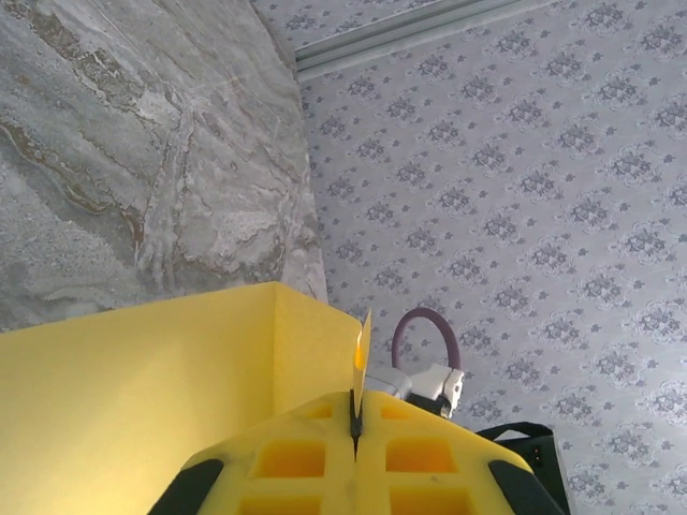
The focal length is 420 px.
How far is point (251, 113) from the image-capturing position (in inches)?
22.13

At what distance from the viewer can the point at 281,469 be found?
70mm

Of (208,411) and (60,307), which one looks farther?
(60,307)

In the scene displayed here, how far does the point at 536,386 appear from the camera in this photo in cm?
64.3

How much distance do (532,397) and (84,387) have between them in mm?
658

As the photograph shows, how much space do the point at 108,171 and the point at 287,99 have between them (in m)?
0.400

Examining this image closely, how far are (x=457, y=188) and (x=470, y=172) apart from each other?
0.108 feet

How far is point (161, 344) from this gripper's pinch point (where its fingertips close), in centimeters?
8.2

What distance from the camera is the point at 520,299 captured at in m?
0.656

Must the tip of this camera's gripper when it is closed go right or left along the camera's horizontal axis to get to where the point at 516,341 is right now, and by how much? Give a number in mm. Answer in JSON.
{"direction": "right", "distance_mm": 261}

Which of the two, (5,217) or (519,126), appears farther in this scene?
(519,126)

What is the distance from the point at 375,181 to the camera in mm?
745

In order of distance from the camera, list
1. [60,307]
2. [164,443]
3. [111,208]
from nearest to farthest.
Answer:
1. [164,443]
2. [60,307]
3. [111,208]

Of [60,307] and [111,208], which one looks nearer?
[60,307]

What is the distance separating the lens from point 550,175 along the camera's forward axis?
648 millimetres

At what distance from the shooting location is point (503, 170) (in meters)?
0.672

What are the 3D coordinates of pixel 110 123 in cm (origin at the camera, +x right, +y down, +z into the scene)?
(-19.5, -11.0, 34.1)

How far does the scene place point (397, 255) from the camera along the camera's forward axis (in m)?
0.727

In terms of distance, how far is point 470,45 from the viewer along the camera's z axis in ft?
2.275

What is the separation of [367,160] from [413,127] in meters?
0.097

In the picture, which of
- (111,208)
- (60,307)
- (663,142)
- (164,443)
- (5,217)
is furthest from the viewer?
(663,142)

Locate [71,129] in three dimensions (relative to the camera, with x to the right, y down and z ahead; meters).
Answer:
(-0.205, -0.095, 0.308)

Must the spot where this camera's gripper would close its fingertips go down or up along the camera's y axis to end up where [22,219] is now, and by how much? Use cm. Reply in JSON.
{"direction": "up", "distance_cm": 6.0}

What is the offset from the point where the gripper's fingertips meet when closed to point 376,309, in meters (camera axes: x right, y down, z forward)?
(0.047, 0.054, 0.643)

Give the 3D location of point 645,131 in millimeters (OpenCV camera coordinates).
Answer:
(431, -184, 605)

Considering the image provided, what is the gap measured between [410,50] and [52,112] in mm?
595

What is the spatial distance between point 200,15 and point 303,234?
0.317 meters
